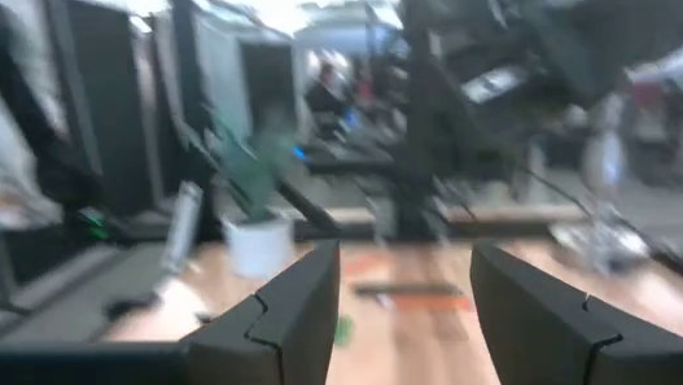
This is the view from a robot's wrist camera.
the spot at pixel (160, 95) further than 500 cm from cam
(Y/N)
N

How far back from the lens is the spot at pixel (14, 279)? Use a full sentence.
The depth at the spot at pixel (14, 279) is 238.7 cm.

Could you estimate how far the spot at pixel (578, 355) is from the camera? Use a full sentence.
As far as I can tell, the spot at pixel (578, 355) is 6.1 cm from the camera.

